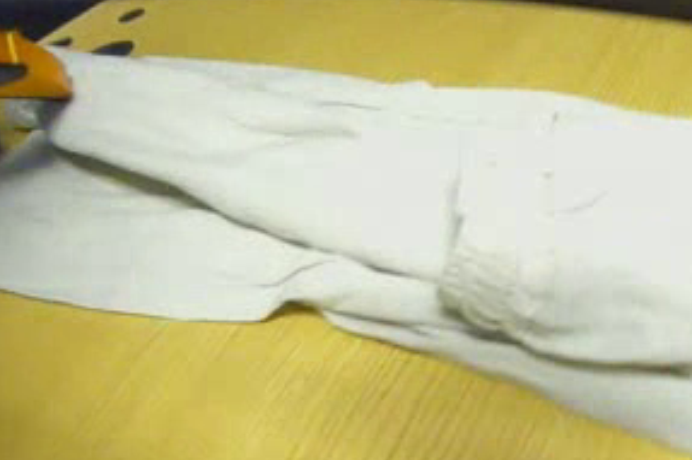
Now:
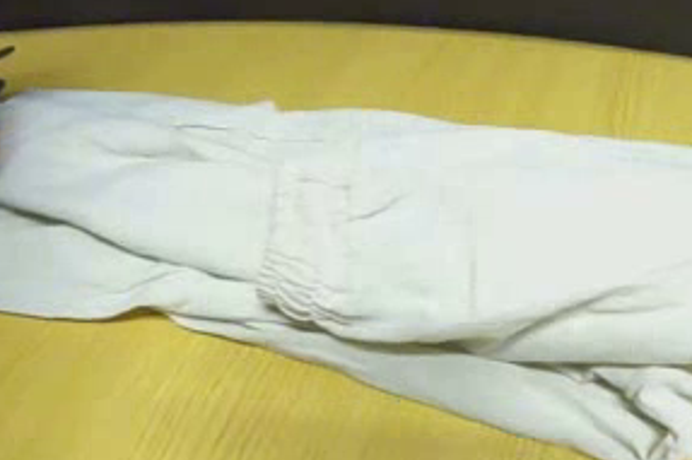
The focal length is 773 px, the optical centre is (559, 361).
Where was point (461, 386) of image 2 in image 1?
[677, 415]
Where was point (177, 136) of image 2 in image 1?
[334, 109]
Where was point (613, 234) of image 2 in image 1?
out of view
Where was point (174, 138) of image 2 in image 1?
[331, 111]
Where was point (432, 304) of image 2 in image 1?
[651, 319]
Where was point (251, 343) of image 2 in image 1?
[424, 352]
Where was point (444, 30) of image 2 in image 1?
[623, 14]
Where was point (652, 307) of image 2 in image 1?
out of view
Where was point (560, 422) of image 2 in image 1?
out of view
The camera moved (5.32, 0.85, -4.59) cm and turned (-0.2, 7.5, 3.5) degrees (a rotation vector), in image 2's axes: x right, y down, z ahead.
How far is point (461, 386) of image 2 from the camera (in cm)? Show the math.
In image 1: (677, 415)
Lens distortion: too large to triangulate
Depth ≈ 34.8 cm
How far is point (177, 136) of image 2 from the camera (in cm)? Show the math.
In image 1: (334, 109)
Lens distortion: too large to triangulate
Depth ≈ 42.8 cm
